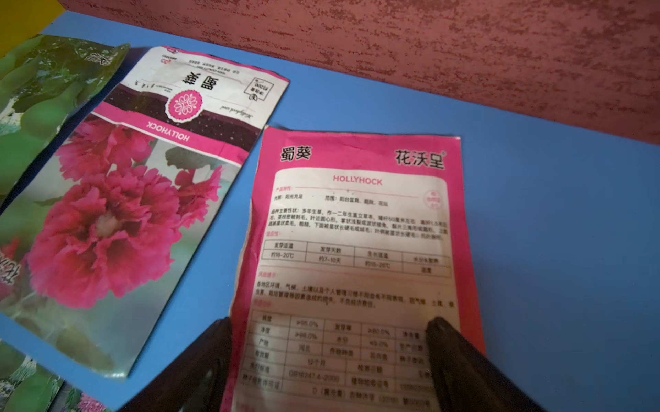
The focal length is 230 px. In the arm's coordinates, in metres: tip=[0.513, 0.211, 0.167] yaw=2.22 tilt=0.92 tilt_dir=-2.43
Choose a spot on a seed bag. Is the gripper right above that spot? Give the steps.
Seed bag: at (356, 231)
Going straight down, the gripper lands at: (327, 333)
Gap right in the image: about 0.015 m
Gap up in the image: about 0.041 m
Image right, in the arm's axes = (cos(yaw), sin(yaw)) = (cos(2.22), sin(2.22)) = (-0.605, 0.797)
Image up, in the arm's axes = (-sin(yaw), cos(yaw)) = (-0.797, -0.605)
Move = gap right * image right + gap up * image up = 0.015 * (-0.605, 0.797) + 0.041 * (-0.797, -0.605) = (-0.042, -0.013) m
Goal = tip + move = (0.513, 0.211) + (-0.042, -0.013) = (0.471, 0.198) m
Distance to move = sqrt((-0.042)^2 + (-0.013)^2) = 0.044 m
Lined up (within 0.02 m)? 0.044 >= 0.02, so no
